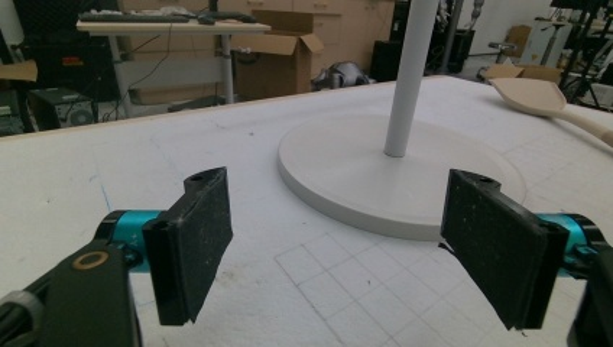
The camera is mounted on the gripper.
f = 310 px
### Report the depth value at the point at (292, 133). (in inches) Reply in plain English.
Measured from the camera, the point at (292, 133) is 12.1 in away.

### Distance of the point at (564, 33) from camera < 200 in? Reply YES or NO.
YES

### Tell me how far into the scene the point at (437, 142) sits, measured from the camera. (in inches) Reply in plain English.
The estimated depth of the point at (437, 142) from the camera is 12.4 in.

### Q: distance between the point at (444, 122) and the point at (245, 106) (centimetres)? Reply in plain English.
The point at (444, 122) and the point at (245, 106) are 27.0 cm apart.

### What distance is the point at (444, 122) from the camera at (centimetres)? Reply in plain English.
Relative to the camera, the point at (444, 122) sits at a depth of 42.0 cm.

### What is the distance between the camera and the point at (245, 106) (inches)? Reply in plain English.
The depth of the point at (245, 106) is 16.7 in.

